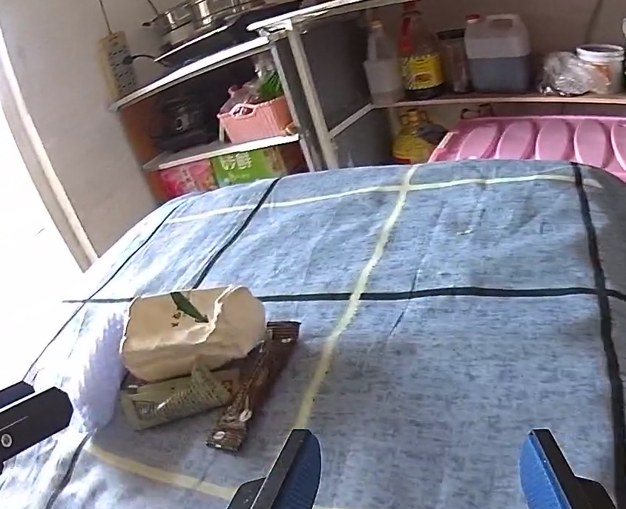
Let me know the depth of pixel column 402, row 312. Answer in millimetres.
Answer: 279 millimetres
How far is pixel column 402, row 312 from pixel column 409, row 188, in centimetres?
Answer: 17.8 centimetres
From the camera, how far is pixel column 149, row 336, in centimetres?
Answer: 27.8 centimetres
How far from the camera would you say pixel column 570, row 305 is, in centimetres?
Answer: 23.1 centimetres
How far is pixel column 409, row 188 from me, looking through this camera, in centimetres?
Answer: 42.3 centimetres
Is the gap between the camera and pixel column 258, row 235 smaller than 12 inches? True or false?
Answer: False
